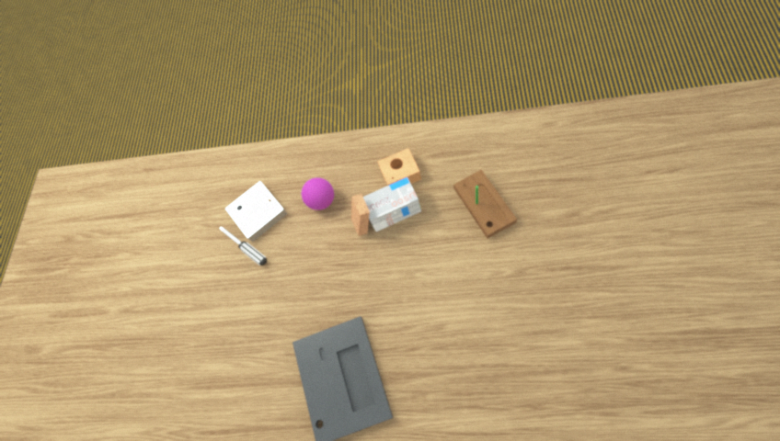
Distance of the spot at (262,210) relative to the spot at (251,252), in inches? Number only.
4

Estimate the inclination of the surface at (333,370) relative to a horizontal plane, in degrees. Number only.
0

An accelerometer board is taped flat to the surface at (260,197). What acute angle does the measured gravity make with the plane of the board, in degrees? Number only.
90

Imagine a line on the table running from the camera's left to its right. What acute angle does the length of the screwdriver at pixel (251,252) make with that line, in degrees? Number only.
38

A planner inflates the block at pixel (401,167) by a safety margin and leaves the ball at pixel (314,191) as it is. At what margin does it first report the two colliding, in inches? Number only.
4

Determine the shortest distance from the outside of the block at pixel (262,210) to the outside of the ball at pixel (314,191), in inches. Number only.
2

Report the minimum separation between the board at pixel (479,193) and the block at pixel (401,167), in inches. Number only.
3

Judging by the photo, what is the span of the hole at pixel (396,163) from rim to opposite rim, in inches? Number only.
1

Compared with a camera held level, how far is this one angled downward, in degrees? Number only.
65

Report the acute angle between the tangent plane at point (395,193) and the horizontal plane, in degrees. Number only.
0

